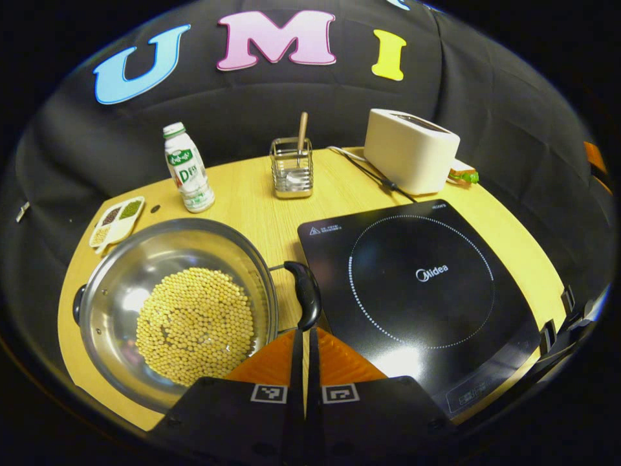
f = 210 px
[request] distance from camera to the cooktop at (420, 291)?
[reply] ~183mm
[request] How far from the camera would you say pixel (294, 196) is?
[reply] ~377mm
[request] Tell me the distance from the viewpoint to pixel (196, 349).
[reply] ~176mm
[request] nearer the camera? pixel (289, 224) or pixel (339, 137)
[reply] pixel (289, 224)
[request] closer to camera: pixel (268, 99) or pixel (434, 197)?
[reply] pixel (434, 197)
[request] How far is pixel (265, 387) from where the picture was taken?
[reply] ~62mm
